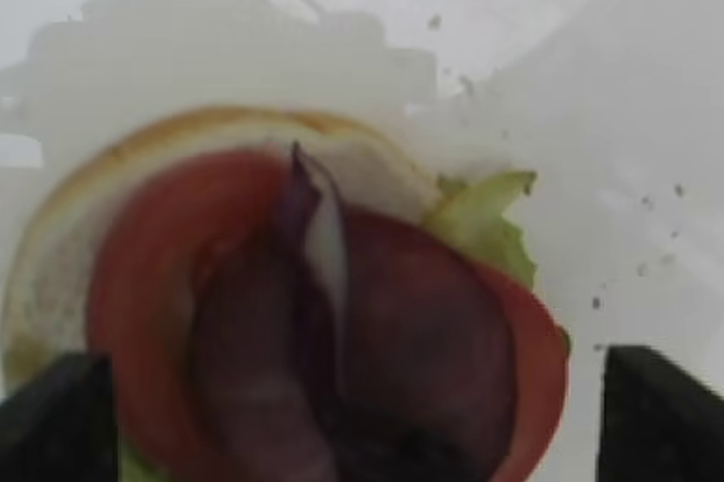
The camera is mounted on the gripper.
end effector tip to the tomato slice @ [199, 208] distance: 0.050 m.
